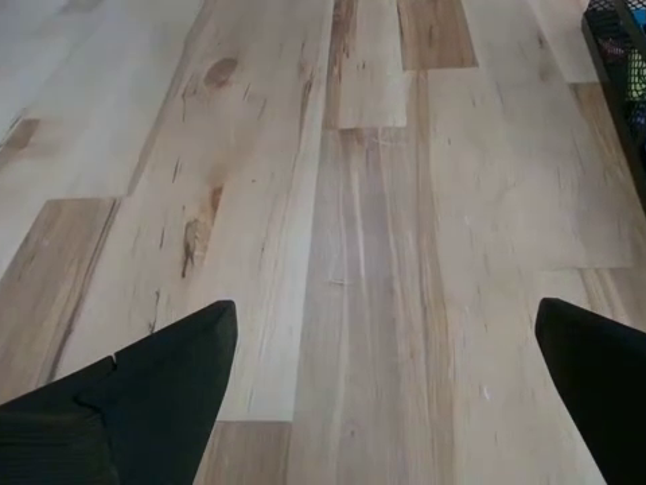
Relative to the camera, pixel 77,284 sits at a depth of 7.4 inches.
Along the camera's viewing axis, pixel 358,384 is 5.8 inches out.
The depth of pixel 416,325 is 6.2 inches.
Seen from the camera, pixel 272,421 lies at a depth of 5.7 inches.
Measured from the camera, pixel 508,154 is 7.9 inches away.
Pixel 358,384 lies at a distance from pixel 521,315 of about 2.5 inches.
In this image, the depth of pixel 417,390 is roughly 5.6 inches.
